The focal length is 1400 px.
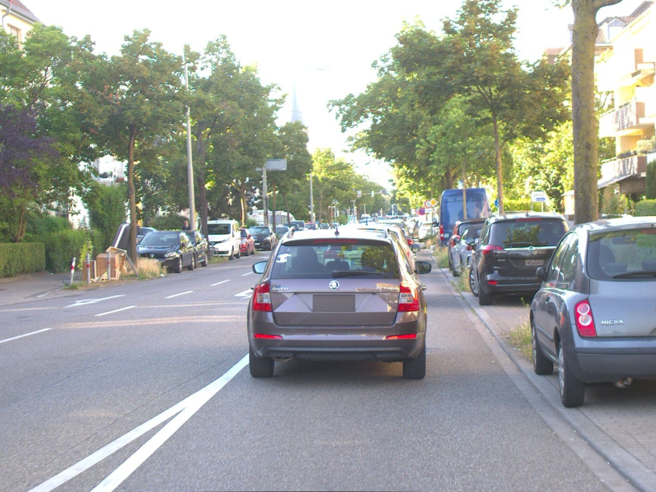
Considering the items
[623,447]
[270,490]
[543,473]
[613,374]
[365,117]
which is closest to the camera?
[270,490]

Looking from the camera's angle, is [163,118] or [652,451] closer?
[652,451]

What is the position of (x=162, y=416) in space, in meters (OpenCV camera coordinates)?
(-1.33, 1.36, 11.29)

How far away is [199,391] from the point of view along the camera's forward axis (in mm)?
12792

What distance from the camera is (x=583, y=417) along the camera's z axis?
36.6ft

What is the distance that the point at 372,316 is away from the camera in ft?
41.3

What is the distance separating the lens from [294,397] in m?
12.4

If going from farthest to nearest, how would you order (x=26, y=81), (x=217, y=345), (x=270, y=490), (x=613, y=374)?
(x=26, y=81) > (x=217, y=345) > (x=613, y=374) > (x=270, y=490)

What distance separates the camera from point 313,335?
1257cm

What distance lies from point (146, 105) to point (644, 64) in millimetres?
37042

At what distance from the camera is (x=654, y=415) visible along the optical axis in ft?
36.5

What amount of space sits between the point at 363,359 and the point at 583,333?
228cm

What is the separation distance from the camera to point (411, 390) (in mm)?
13078

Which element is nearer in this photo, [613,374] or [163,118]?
[613,374]

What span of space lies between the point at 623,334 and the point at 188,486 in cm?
428

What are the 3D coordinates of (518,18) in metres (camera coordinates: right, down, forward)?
(4.26, -5.05, 31.52)

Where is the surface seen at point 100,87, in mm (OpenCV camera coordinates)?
(-7678, -5297, 47223)

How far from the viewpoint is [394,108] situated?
6691cm

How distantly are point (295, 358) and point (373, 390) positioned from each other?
2.86 feet

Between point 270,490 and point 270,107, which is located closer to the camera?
point 270,490

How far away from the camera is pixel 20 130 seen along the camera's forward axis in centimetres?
3961

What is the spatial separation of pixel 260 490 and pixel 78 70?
4071 cm

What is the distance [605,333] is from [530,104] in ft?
67.8
